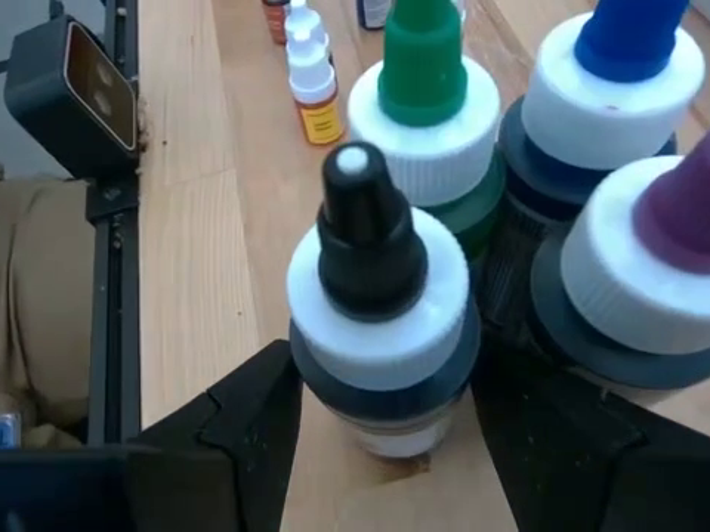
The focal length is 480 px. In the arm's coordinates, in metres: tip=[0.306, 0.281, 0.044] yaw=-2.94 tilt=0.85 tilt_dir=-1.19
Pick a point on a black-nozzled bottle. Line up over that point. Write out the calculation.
Black-nozzled bottle: at (379, 302)
Spot straight below the gripper: (388, 351)
Gap right in the picture ≈ 0.003 m
Gap up in the picture ≈ -0.008 m (measured in the arm's xy plane; from this camera angle, the point appears above the landing spot)
Picture right, in the arm's axes = (cos(yaw), sin(yaw)) = (cos(-2.94), sin(-2.94)) = (-0.980, -0.200)
Picture up, in the arm's axes = (-sin(yaw), cos(yaw)) = (0.200, -0.980)
Move = gap right * picture right + gap up * picture up = 0.003 * (-0.980, -0.200) + (-0.008) * (0.200, -0.980) = (-0.005, 0.007) m
New position = tip + move = (0.306, 0.281) + (-0.005, 0.007) = (0.301, 0.288) m
Distance to move = sqrt((-0.005)^2 + 0.007^2) = 0.009 m
Lined up to begin with (within 0.02 m)? 0.009 < 0.02, so yes
